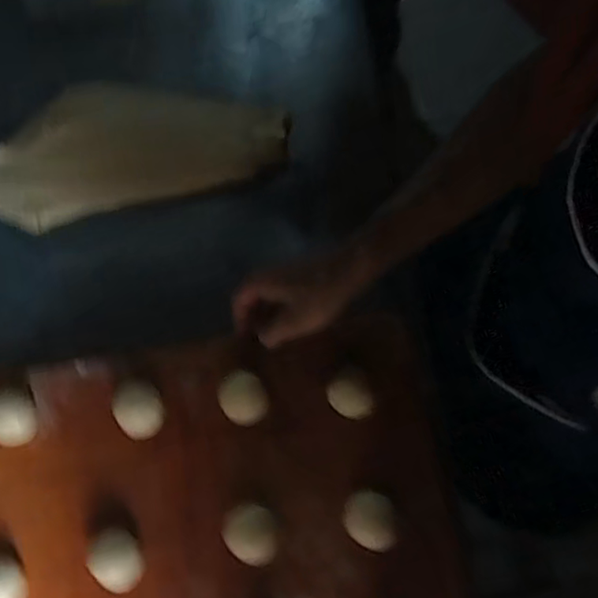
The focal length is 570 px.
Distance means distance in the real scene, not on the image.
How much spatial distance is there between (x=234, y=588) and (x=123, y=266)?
13.64 inches

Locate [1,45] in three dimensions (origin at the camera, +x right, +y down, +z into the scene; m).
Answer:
(-0.379, -0.323, 0.723)

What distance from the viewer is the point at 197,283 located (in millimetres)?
634

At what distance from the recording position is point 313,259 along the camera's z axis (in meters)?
0.486

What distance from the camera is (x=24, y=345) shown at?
2.024 ft

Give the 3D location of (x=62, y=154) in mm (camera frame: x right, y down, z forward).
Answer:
(-261, -160, 628)

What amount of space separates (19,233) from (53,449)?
0.248 metres

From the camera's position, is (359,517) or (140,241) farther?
(140,241)

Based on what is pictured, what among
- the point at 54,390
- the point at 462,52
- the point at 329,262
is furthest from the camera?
the point at 462,52

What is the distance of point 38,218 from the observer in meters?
0.623

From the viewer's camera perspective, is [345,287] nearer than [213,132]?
Yes

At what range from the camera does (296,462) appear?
20.84 inches

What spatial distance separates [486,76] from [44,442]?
1.270 metres

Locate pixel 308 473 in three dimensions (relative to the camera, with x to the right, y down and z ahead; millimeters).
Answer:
(9, 160, 526)

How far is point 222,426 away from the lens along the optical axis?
21.07 inches

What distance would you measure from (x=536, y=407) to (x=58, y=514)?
1.416 feet

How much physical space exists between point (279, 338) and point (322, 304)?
0.155 feet

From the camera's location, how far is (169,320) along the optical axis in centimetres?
63.0

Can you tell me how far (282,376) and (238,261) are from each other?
0.154 m

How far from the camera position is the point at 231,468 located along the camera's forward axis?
0.523 metres

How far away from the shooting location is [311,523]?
0.501m

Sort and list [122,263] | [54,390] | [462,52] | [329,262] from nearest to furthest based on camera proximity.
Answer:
[329,262] < [54,390] < [122,263] < [462,52]

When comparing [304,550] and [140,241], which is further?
[140,241]
